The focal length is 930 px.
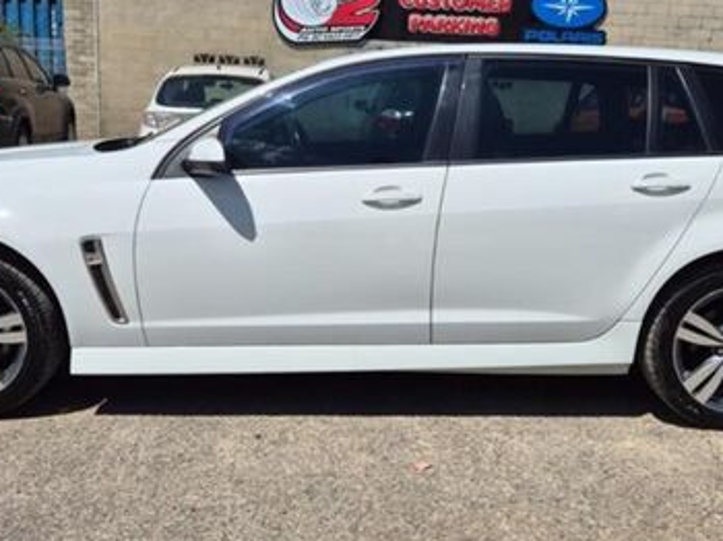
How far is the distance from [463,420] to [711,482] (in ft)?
3.47

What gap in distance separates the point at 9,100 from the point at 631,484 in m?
8.73

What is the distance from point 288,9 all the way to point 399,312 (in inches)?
500

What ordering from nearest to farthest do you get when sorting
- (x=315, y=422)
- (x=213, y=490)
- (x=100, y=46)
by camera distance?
(x=213, y=490)
(x=315, y=422)
(x=100, y=46)

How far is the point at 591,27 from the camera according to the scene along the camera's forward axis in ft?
52.5

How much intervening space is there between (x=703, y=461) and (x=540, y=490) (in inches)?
29.2

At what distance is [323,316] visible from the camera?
3.86 metres

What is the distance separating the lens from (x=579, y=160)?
3.83m

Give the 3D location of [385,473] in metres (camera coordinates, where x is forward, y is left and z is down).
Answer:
(3.53, -0.09, 0.76)

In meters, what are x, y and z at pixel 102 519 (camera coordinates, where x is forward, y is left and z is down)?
(3.19, 0.87, 0.83)

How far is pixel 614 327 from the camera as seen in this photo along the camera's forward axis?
3.90 metres

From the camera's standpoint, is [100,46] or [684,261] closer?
[684,261]

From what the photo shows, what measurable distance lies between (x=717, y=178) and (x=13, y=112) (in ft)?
28.0

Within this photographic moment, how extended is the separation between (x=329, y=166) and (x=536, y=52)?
1.04m

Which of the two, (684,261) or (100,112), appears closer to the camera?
(684,261)

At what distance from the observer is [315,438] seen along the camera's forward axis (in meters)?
3.84

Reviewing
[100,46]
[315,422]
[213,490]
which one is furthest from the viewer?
[100,46]

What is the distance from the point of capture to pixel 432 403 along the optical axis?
425 cm

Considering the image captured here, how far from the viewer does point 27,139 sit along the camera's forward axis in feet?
36.4

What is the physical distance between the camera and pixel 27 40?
23.1 m

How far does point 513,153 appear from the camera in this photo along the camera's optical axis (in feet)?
12.6

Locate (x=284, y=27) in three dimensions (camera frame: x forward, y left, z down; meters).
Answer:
(15.64, 1.31, -4.12)

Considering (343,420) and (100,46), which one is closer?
(343,420)
